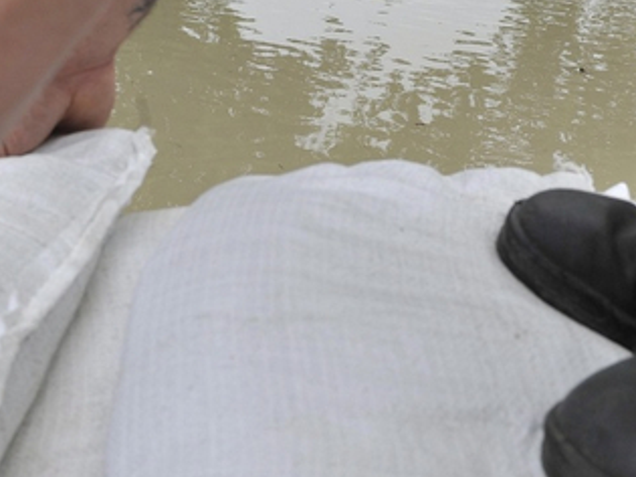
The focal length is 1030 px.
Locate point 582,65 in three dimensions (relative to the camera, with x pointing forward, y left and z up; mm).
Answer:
(2252, -581, 379)

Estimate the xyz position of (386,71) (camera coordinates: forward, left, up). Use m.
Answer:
(2.12, -0.14, 0.34)

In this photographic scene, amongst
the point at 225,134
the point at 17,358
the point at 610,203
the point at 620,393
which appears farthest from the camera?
the point at 225,134

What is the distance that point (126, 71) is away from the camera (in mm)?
2042

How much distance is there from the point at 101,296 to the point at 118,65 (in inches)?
45.1

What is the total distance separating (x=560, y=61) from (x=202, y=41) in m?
0.78

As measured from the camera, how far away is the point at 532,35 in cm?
242

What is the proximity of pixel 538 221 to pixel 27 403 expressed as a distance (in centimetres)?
48

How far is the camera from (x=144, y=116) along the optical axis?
1.85 meters

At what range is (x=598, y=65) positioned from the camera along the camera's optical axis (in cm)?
227

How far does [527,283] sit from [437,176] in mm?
265

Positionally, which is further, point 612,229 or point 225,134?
point 225,134

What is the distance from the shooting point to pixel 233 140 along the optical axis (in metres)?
1.77

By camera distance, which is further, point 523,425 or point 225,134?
point 225,134

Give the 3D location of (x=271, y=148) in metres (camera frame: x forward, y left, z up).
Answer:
(1.74, 0.08, 0.15)

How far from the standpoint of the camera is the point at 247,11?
246cm

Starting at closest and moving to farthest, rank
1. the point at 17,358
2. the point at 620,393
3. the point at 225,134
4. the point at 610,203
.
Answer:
the point at 620,393 → the point at 17,358 → the point at 610,203 → the point at 225,134

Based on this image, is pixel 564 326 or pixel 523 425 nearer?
pixel 523 425

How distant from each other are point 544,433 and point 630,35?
78.1 inches

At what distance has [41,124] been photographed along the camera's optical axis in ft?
3.80

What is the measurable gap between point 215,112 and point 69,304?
984 mm

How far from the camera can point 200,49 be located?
2.17 metres

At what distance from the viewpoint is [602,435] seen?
0.64 metres
